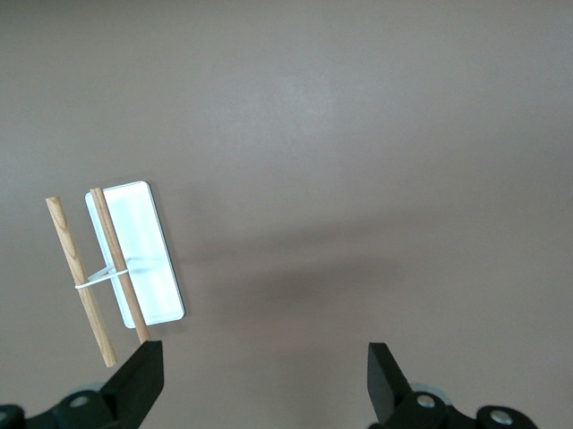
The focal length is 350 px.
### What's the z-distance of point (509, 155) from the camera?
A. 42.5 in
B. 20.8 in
B.

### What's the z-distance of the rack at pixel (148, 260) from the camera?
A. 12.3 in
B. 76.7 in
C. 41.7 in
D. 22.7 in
D.

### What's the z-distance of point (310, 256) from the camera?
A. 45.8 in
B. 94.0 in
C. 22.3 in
C.

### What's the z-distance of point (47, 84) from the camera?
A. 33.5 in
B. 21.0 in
B.

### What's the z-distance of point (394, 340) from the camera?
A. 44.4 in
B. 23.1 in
B.

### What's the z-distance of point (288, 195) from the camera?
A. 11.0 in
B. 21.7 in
B.

